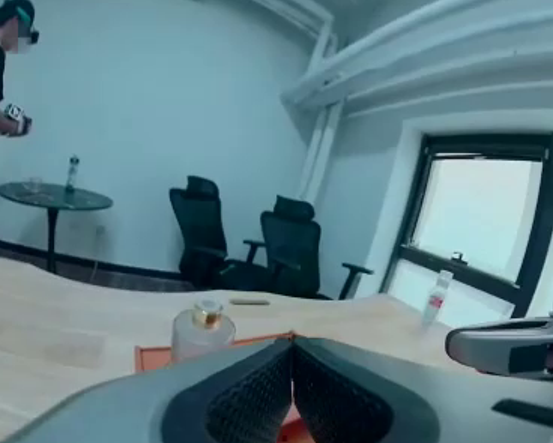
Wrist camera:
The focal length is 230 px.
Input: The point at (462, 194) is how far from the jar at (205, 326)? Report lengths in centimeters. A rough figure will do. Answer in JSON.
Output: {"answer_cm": 168}
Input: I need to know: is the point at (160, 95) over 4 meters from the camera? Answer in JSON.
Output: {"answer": false}
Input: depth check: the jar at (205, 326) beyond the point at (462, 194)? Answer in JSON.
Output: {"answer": false}
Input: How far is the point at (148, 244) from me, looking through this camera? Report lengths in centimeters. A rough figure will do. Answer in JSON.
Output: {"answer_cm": 188}
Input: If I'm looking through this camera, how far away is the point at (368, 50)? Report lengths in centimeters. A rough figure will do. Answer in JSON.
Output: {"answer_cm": 108}
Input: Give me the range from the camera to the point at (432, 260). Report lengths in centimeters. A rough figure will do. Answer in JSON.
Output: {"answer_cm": 132}
